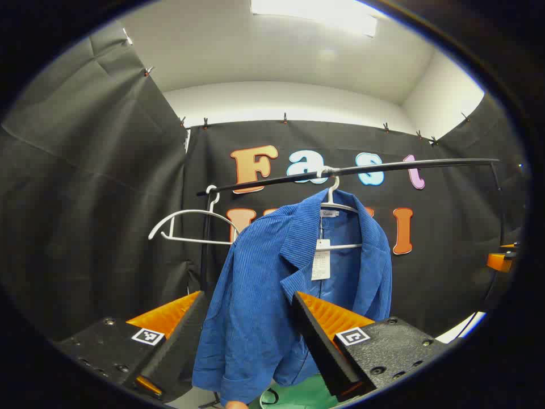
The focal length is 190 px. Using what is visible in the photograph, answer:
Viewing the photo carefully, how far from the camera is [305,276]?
0.294 metres

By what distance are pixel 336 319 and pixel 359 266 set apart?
318mm

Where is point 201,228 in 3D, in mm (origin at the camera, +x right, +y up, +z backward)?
(-392, -154, -949)

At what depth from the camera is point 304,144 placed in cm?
102.0

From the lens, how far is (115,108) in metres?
0.391

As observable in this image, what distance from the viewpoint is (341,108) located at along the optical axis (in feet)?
5.818

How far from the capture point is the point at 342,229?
0.385m

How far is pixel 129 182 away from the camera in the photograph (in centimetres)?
56.1

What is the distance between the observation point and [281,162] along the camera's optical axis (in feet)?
3.306

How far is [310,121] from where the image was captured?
1061 millimetres

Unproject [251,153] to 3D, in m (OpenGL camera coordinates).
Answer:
(-0.119, 0.351, -1.044)

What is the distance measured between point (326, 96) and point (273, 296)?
7.606 feet

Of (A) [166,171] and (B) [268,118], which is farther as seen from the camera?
(B) [268,118]

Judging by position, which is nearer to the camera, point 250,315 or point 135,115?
point 250,315

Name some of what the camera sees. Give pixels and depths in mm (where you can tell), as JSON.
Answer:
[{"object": "paper tag", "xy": [320, 259], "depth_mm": 346}, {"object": "white hanger", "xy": [330, 197]}]

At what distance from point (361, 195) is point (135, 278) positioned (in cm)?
116.7

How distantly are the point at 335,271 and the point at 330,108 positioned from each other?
6.819 feet

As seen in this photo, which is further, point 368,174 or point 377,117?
point 377,117
